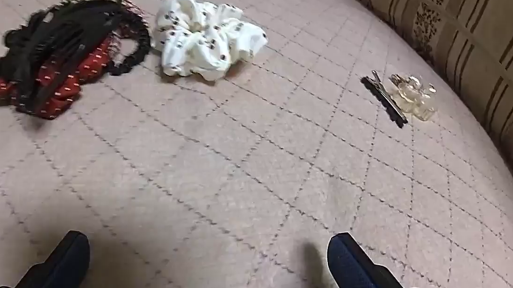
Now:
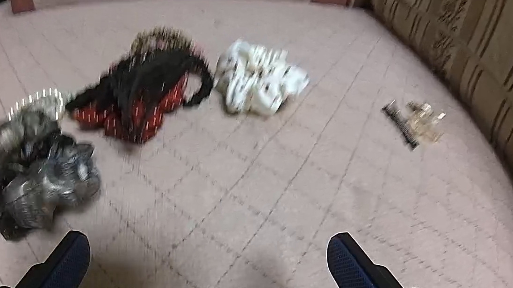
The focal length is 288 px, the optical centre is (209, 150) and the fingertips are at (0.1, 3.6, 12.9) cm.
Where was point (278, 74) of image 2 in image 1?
[227, 30]
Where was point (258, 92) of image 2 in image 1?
[201, 50]
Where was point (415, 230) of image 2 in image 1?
[409, 226]
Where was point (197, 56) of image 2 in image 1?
[131, 14]
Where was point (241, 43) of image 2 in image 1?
out of view
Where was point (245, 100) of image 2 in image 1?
[185, 60]
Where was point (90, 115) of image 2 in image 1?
out of view
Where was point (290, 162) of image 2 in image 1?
[241, 139]
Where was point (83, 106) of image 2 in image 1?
out of view
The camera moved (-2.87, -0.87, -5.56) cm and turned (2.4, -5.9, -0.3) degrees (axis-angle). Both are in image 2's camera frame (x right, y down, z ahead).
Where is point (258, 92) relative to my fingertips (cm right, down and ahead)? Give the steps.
Match in image 1: (201, 50)
Lens distortion: small
Corrected for the turn = (201, 50) rotated by (-2.4, 5.9, 0.3) degrees = (231, 63)
Disparity in y = 63 − 92 = -29 px
Pixels from centre = 63 − 150 = -87 px
Depth = (focal length × move down − pixels from centre × move ahead) ÷ disparity = (288 × (-0.87) − (-87) × (-5.56)) ÷ (-29) = (-250.56 − 483.72) ÷ (-29) = -734.28 ÷ (-29) = 25.3 cm
Right of the camera ≈ 4.5 cm
Down from the camera ≈ -5.2 cm
Offset = (right, down, depth) − fingertips = (4.5, -5.2, 25.3) − (0.1, 3.6, 12.9) = (4.4, -8.8, 12.4) cm
Would the fingertips close on that exact spot? no
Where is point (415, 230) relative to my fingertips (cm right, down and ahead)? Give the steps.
Match in image 1: (409, 226)
Lens distortion: too large to triangulate
Depth by eye ≈ 16.9 cm
Right of the camera ≈ 15.5 cm
Down from the camera ≈ 6.0 cm
Offset = (right, down, depth) − fingertips = (15.5, 6.0, 16.9) − (0.1, 3.6, 12.9) = (15.4, 2.4, 4.0) cm
Would the fingertips close on that exact spot? no
